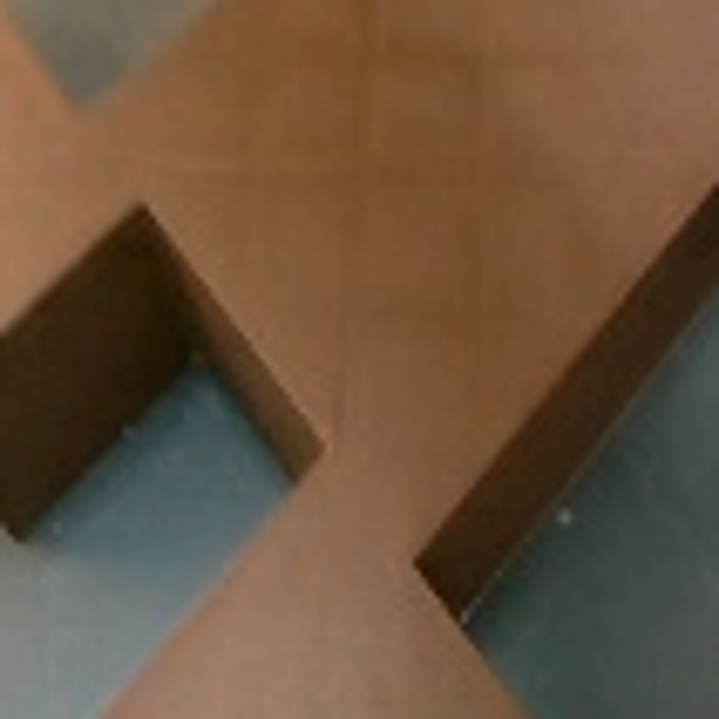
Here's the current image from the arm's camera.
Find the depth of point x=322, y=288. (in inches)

5in.

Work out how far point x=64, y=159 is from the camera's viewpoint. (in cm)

13cm.

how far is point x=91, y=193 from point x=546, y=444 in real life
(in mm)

58mm.

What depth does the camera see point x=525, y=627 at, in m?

0.14m.

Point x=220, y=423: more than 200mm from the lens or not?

No.

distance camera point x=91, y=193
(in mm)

130mm.

